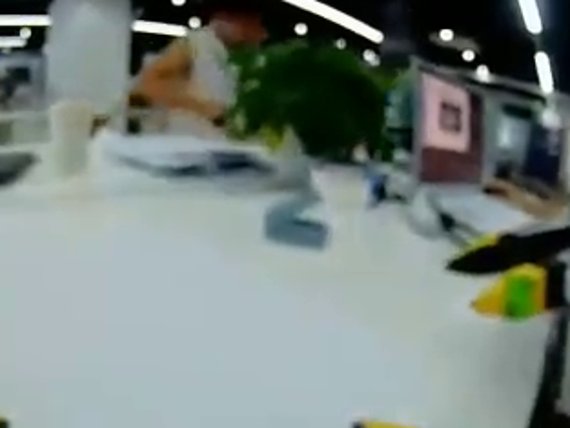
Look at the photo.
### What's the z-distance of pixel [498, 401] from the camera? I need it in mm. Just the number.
203

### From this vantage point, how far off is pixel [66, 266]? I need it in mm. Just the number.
282

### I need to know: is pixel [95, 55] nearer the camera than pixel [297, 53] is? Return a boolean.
False

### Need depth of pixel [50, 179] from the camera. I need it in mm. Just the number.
556

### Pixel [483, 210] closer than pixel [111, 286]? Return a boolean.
False

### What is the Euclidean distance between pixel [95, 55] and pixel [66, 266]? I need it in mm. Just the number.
5222

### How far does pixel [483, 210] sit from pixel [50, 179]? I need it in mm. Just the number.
805

